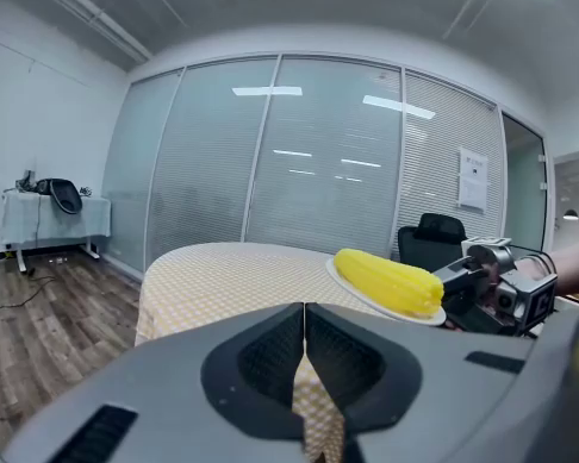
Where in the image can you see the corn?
(387, 280)

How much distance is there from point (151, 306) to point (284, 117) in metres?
1.401

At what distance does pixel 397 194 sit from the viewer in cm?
111.6

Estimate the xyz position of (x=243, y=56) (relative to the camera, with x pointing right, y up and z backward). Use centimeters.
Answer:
(-44.2, 159.3, -120.6)

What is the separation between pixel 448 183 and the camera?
103.7 cm

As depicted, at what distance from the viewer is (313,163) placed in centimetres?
121.9

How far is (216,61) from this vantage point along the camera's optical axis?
1.266m

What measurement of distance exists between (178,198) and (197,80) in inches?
46.79

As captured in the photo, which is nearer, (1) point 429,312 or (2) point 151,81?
(1) point 429,312

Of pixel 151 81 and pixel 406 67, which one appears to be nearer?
pixel 406 67

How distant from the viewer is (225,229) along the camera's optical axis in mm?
1376

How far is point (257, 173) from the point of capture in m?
1.300

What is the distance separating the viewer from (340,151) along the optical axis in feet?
3.859

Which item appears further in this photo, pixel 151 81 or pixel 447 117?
pixel 151 81

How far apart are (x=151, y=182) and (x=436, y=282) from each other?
6.717ft

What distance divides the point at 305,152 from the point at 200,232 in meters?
1.050

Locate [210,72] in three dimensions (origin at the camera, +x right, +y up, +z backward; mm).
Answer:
(-788, 1525, -1295)

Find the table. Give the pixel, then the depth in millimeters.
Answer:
[225, 277], 532 millimeters

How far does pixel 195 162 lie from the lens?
54.24 inches
